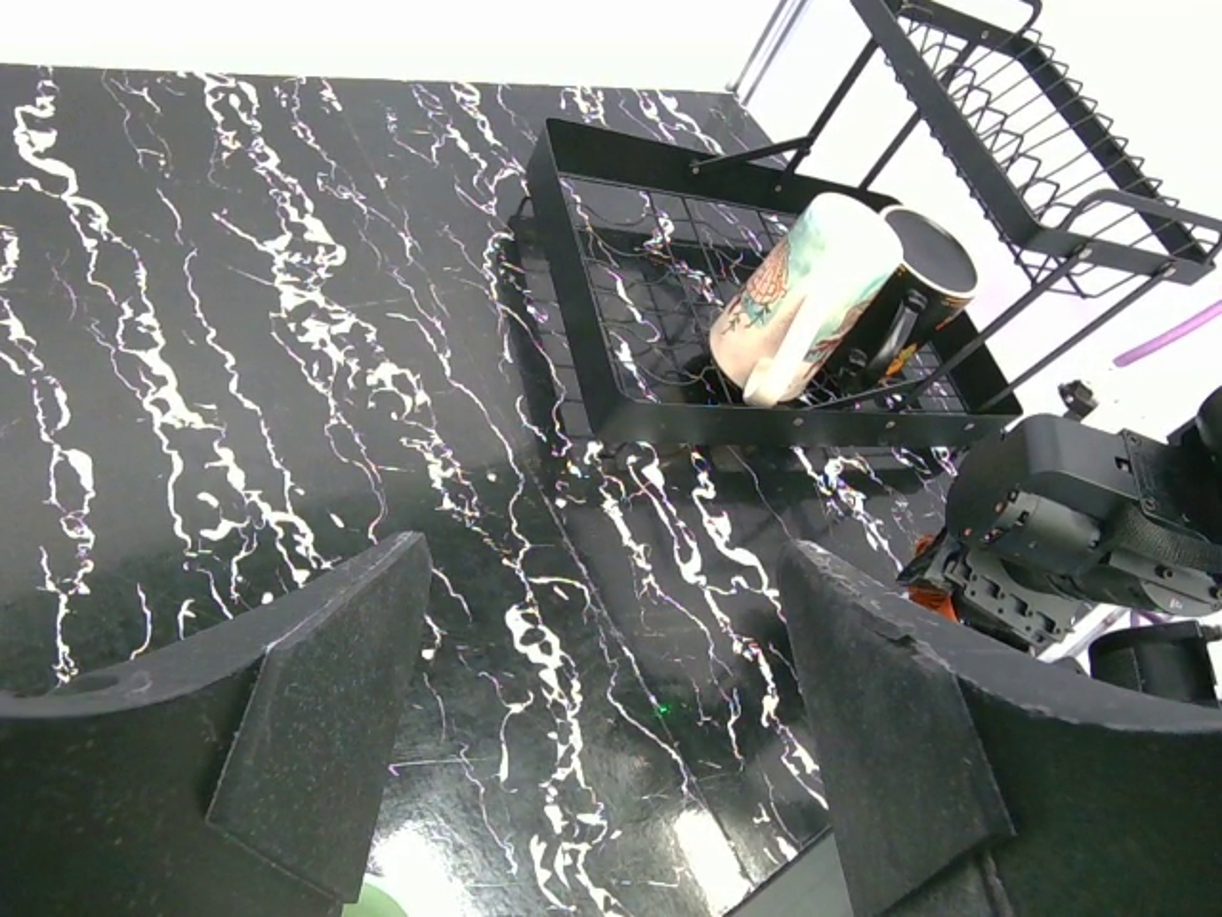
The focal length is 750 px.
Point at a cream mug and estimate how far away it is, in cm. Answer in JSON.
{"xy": [816, 281], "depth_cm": 51.3}
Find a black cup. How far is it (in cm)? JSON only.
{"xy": [930, 287], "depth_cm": 57.3}
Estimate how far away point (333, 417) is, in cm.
47.1
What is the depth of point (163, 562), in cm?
38.7
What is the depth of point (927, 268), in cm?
58.3
